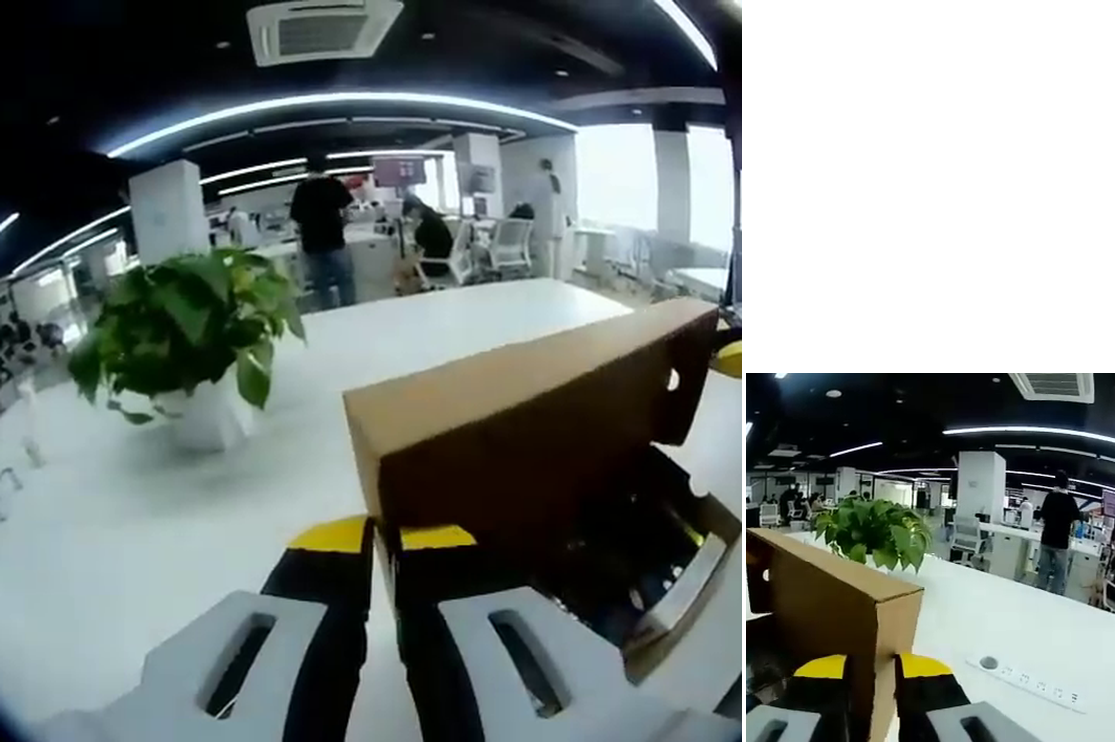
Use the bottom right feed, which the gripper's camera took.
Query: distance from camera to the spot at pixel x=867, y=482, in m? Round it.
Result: 5.41 metres
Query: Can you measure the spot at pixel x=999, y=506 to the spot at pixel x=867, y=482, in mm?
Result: 3508 millimetres
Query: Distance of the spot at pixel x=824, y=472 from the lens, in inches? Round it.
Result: 211 inches
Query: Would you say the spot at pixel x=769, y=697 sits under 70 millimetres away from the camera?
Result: no
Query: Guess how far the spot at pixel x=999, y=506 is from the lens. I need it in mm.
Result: 5499 millimetres
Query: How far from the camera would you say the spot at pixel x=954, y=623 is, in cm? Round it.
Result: 56 centimetres
